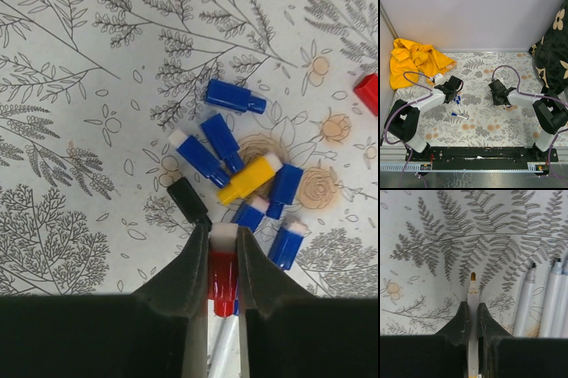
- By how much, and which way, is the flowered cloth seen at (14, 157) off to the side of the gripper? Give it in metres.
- 0.112 meters to the left
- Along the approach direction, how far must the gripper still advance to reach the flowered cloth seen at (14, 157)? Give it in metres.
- 0.045 meters
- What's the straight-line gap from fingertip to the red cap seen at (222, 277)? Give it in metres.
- 0.026 meters
